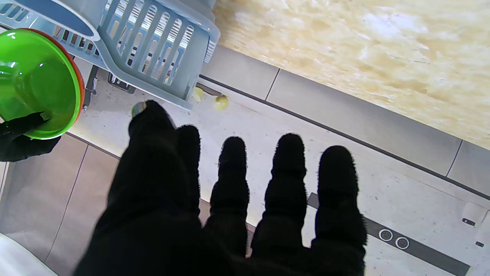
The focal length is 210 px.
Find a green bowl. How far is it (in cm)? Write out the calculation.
Position in the image: (40, 87)
Edge pixels: (40, 35), (40, 138)
Size in the image = 138 − 35 = 103 px
True size ≈ 18.2 cm
Depth = focal length × true size / size in the image = 210 × 18.2 / 103 = 37.1 cm
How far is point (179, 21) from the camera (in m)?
0.323
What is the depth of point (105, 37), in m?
0.297
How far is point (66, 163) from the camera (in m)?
0.682
